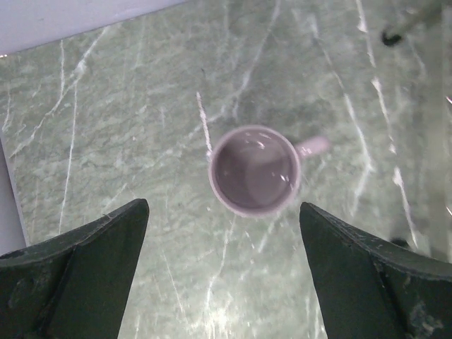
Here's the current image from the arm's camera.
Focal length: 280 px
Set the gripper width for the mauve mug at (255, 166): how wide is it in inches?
approx. 3.5 inches
